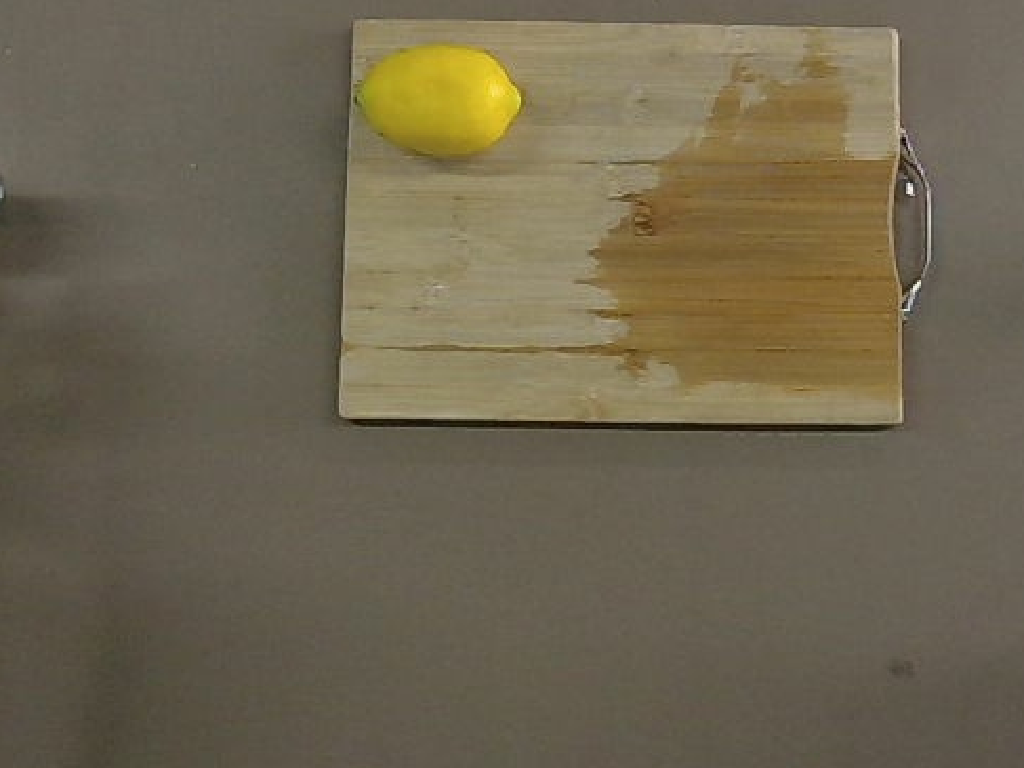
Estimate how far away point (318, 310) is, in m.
0.878
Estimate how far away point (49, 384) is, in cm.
85.8
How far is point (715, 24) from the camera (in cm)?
88.9
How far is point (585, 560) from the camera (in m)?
0.857
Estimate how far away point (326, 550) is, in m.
0.854
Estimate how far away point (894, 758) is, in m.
0.847
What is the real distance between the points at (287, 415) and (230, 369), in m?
0.045
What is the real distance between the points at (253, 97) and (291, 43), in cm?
4.1
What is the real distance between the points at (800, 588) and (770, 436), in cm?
9.1
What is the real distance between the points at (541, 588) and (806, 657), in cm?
16.2
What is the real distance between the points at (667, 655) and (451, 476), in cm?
16.6
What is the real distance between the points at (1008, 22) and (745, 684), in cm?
43.7
